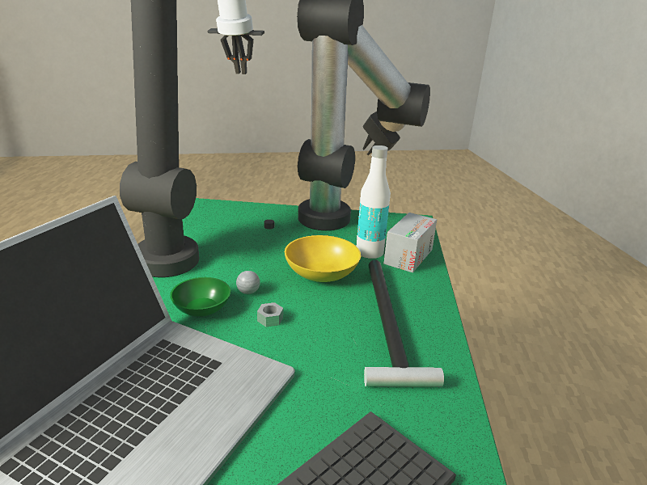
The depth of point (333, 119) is 106 centimetres.
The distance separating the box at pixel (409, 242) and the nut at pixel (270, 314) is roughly 33 centimetres.
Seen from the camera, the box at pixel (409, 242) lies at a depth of 98 centimetres.
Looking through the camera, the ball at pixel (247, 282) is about 89 centimetres away.
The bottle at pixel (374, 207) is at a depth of 100 centimetres.
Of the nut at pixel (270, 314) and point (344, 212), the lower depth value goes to the nut at pixel (270, 314).
